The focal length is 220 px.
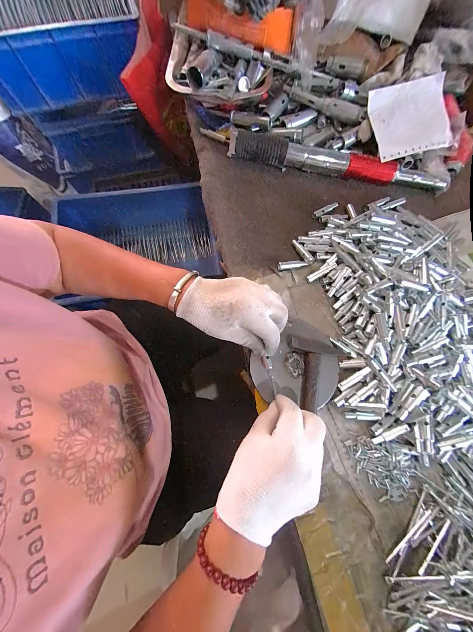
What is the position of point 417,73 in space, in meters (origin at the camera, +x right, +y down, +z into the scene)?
(0.308, -0.413, 0.373)

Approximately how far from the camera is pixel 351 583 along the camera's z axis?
10.14 inches

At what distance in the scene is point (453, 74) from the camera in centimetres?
39.4

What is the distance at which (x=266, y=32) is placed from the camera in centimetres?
33.8

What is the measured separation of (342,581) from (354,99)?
71.0 centimetres

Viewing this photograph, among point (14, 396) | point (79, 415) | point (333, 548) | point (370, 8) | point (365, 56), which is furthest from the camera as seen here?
point (365, 56)

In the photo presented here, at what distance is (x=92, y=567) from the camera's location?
0.605 ft

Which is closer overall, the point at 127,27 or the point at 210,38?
the point at 210,38

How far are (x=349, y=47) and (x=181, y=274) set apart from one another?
1.520 ft

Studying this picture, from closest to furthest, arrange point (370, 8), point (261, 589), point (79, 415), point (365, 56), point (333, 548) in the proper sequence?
point (79, 415), point (333, 548), point (370, 8), point (365, 56), point (261, 589)

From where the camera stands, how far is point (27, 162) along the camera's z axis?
28.32 inches

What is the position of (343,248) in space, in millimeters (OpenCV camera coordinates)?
(165, -105, 339)

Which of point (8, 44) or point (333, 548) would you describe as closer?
point (333, 548)

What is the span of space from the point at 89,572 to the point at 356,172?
2.002 feet

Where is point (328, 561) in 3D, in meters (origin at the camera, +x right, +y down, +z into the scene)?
(0.110, 0.294, 0.262)

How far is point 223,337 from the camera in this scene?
0.277 metres

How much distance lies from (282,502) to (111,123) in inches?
36.79

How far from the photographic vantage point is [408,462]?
28.2 centimetres

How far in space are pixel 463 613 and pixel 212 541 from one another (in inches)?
11.68

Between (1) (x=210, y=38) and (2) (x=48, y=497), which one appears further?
(1) (x=210, y=38)

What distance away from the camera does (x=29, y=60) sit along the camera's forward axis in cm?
52.6

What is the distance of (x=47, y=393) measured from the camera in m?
0.197

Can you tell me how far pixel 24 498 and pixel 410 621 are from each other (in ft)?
1.403
